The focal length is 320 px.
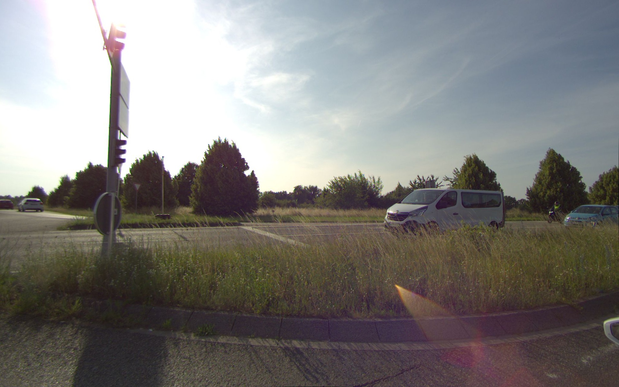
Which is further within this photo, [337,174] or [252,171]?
[337,174]

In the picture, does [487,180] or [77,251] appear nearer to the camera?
[77,251]

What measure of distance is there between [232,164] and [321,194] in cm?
2638

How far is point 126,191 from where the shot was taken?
38.8 metres

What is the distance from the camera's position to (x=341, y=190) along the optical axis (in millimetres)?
44861

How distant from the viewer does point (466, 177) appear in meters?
39.7

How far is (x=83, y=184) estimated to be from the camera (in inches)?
1891

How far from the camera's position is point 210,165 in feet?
99.1

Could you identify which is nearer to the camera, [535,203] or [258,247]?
[258,247]

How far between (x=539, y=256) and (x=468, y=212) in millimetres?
6126

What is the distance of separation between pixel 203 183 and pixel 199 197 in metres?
2.01

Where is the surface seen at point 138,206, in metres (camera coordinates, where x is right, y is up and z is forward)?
(-21.34, -1.29, 39.02)

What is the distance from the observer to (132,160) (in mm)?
40669

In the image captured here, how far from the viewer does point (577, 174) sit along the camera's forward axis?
148 ft

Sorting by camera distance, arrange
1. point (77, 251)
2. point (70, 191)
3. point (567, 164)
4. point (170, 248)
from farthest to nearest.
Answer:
1. point (70, 191)
2. point (567, 164)
3. point (170, 248)
4. point (77, 251)

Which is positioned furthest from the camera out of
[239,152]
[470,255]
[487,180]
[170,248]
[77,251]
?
[487,180]

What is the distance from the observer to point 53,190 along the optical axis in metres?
58.2

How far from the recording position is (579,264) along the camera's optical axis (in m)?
5.89

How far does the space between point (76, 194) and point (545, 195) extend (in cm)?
6821

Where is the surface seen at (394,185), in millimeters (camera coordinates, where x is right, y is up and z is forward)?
(14724, 1822, 56354)

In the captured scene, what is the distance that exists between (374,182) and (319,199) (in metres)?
9.90

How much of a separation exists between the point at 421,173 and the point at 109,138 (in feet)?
170

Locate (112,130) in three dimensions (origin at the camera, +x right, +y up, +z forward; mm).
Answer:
(-8479, 2666, 13496)
